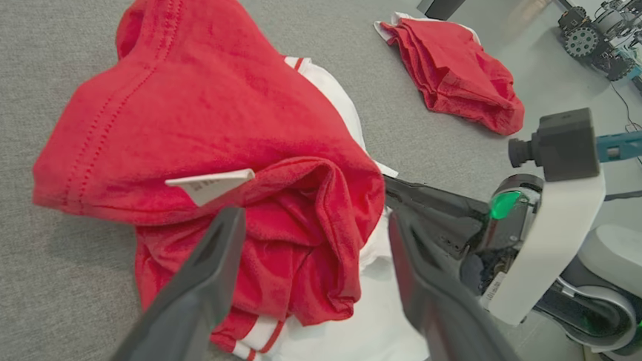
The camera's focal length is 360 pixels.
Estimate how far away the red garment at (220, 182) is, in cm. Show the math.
True span ≈ 14.8 cm
Edge pixels: (104, 72), (351, 307)
Span in pixels = √((351 - 104)² + (307 - 72)²) = 341 px
Depth = focal length · true span / span in pixels = 360 · 14.8 / 341 = 15.6 cm
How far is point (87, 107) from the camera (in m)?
0.133
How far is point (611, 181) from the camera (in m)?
1.532
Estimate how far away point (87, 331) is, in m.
0.151
